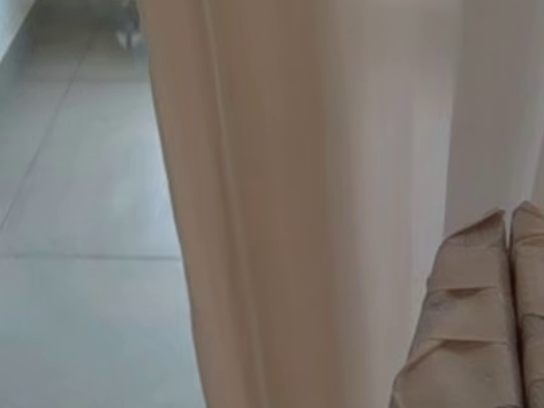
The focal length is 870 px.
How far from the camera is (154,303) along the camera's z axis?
1581 mm

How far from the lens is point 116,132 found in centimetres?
192.7

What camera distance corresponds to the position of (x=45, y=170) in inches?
73.27

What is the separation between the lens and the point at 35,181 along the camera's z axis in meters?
1.84

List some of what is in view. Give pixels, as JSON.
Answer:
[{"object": "curtains", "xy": [404, 62]}]

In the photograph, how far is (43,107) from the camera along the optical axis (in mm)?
1999

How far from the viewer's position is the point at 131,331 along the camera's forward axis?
154.2 cm

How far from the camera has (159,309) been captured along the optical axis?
1.57m

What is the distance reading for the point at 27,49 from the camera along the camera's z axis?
2121 millimetres
